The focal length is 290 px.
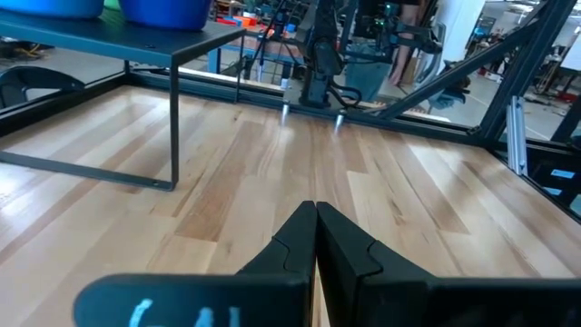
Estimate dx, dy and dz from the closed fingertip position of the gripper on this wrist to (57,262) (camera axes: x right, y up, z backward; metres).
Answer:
(-0.179, -0.050, -0.099)

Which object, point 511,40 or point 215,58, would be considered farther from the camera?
point 215,58

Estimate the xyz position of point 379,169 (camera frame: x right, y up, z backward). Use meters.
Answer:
(0.128, -0.005, -0.433)

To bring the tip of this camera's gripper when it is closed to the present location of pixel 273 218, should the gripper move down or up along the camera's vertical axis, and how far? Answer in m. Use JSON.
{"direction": "down", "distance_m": 0.033}

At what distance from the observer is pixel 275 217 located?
29.5 centimetres

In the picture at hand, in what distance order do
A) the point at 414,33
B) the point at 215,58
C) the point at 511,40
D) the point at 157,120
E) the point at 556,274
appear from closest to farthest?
the point at 556,274, the point at 157,120, the point at 511,40, the point at 414,33, the point at 215,58

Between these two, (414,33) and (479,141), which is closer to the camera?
(479,141)

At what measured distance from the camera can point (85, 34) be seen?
24.8 centimetres

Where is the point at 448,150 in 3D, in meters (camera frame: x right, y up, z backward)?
(0.294, 0.030, -0.554)

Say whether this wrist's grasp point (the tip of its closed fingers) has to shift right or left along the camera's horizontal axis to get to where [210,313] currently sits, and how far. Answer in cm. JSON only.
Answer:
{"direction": "left", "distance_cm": 2.0}

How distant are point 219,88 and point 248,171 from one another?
27.2 centimetres

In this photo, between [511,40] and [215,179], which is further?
[511,40]

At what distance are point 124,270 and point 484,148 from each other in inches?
25.64

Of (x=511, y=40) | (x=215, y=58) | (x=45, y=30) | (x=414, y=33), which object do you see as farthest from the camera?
(x=215, y=58)

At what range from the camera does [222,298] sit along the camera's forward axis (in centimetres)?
3.4

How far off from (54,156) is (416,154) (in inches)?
20.05

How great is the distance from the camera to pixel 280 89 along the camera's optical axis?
0.64 m

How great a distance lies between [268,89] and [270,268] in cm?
59.4

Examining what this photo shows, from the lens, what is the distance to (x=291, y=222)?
0.09 metres

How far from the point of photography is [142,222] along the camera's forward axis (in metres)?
0.26

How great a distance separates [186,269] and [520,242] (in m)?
0.36

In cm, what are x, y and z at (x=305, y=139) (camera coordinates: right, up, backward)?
(2.1, 4.4, -48.1)

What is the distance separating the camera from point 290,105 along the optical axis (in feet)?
1.87

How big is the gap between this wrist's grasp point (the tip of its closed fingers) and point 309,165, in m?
0.29

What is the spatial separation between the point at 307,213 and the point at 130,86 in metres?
0.57

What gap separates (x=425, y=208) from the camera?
360 mm

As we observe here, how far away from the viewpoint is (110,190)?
28.8 cm
